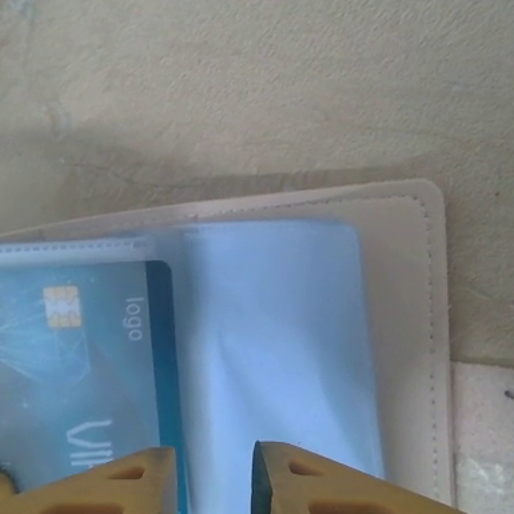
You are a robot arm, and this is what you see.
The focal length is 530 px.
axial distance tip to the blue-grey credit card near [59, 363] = 0.037 m
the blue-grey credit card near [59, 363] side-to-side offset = Left: 0.039 m
